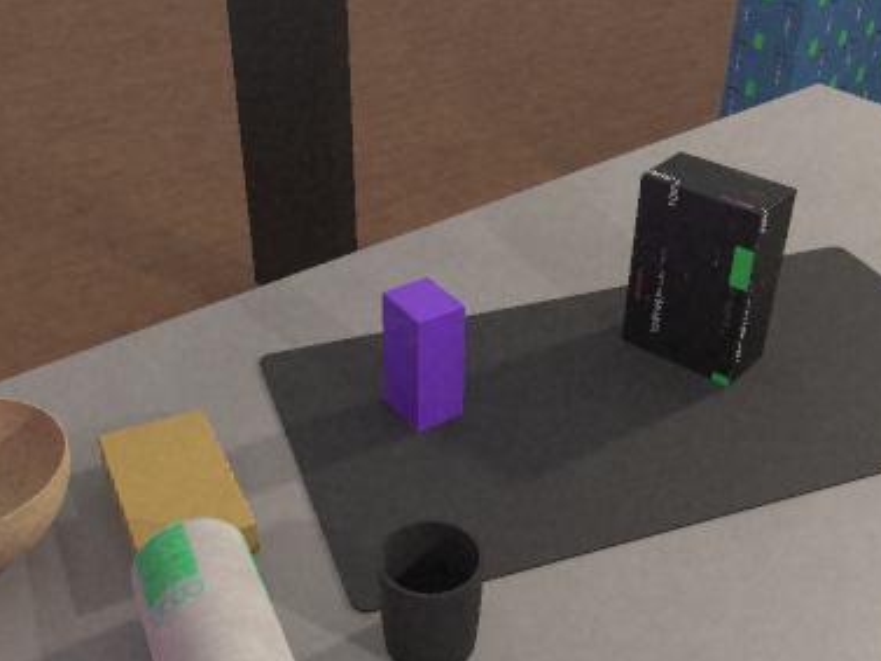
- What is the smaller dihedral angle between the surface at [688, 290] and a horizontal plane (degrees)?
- about 90 degrees
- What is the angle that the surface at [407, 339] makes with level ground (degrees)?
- about 90 degrees
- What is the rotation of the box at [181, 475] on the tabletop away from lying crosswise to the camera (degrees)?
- about 65 degrees
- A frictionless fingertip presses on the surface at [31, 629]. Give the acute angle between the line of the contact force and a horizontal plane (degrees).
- about 90 degrees
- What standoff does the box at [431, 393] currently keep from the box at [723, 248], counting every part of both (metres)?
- about 0.130 meters
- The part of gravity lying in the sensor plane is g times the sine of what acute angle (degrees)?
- about 56 degrees
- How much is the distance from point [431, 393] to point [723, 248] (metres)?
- about 0.186 meters
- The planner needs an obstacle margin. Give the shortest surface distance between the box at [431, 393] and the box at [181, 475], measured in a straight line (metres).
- about 0.104 meters
